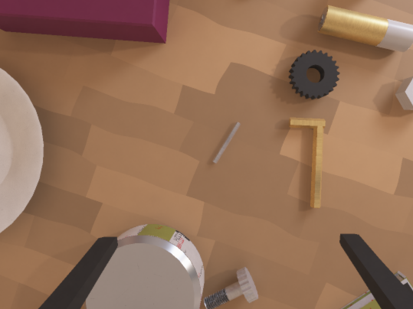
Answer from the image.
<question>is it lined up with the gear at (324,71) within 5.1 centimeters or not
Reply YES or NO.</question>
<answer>NO</answer>
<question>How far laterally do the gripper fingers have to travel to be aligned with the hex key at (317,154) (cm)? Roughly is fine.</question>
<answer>Close to 7 centimeters right.</answer>
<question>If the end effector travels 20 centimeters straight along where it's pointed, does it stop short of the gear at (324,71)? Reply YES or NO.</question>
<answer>NO</answer>
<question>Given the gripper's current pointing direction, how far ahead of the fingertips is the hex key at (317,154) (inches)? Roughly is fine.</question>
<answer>5 inches from the fingertips.</answer>
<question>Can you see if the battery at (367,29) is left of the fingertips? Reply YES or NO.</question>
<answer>NO</answer>
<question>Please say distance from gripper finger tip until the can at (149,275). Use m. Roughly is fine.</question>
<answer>I estimate 0.12 meters.</answer>
